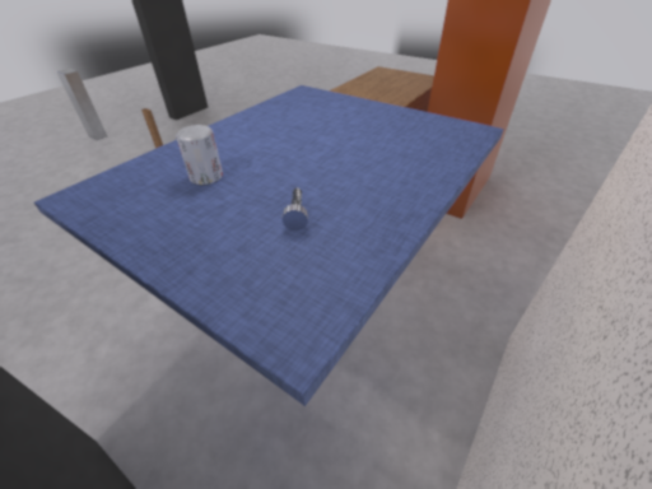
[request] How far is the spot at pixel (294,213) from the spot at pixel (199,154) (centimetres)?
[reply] 26.4 centimetres
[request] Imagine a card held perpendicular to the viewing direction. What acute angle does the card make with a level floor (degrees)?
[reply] 48°
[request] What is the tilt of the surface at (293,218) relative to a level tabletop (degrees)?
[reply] 89°
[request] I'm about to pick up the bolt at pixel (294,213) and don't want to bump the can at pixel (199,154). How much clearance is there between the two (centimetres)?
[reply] 19.3 centimetres
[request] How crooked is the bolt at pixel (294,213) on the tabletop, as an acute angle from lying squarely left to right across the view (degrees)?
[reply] 89°
